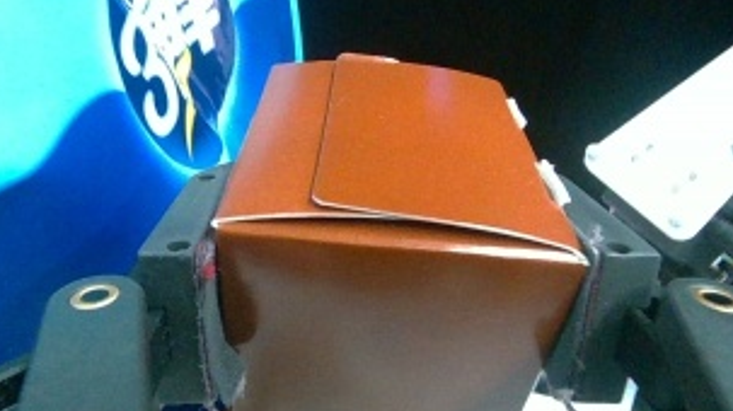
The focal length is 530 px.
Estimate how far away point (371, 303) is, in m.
0.076
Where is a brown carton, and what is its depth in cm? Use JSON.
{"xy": [400, 259], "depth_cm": 7.2}
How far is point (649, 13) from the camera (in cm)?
82.8
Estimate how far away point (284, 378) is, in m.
0.086
